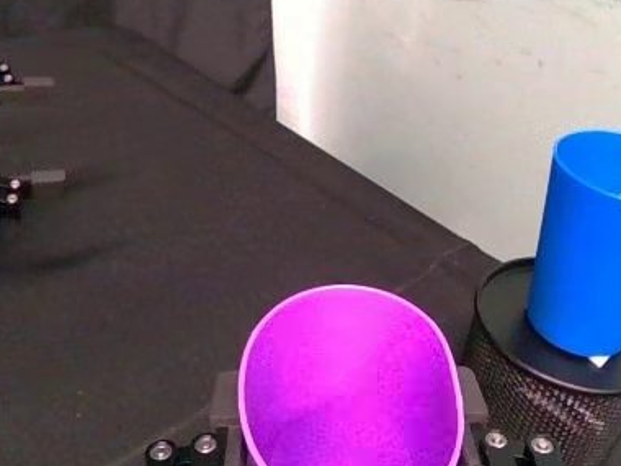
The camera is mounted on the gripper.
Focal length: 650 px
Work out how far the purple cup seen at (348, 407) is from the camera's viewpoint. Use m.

Estimated at 0.18 m.

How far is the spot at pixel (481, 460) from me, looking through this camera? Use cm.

The depth is 15 cm.

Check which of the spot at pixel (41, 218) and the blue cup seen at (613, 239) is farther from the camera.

The spot at pixel (41, 218) is the more distant one.

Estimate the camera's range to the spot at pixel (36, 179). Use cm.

It's about 36 cm away.

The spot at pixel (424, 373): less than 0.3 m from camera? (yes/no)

Yes.

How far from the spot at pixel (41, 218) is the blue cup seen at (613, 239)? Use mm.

Somewhere around 402 mm.

